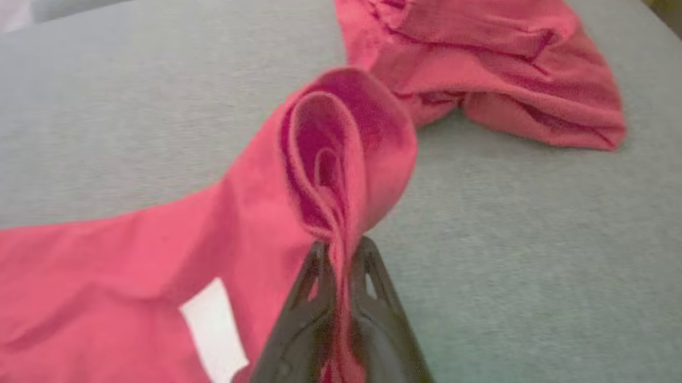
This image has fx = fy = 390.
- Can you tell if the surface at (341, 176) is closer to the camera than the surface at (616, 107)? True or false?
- True.
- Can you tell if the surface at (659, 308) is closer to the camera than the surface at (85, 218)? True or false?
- True.
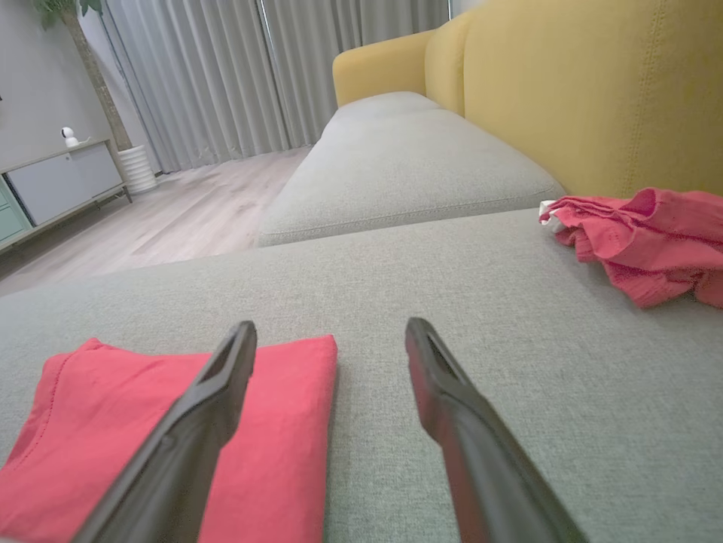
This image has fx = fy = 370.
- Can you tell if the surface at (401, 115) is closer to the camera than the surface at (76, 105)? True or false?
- True.
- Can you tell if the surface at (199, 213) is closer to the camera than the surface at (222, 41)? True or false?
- True.
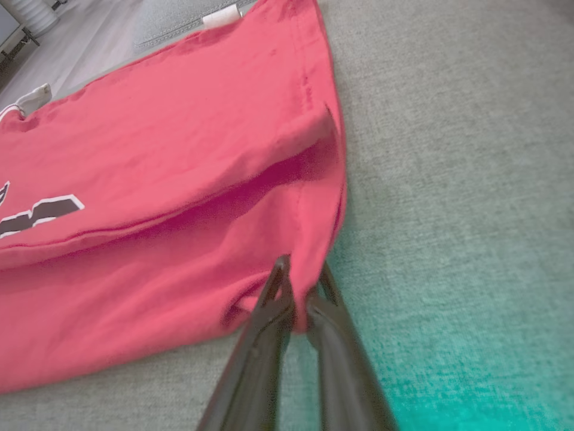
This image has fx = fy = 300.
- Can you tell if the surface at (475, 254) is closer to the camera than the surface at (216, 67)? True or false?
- True.
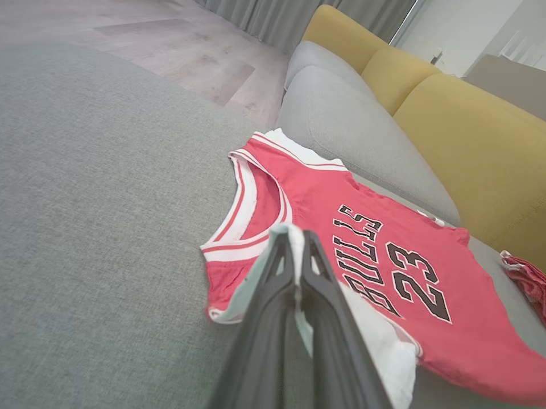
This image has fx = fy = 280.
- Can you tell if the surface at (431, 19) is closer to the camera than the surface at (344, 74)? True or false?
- False.
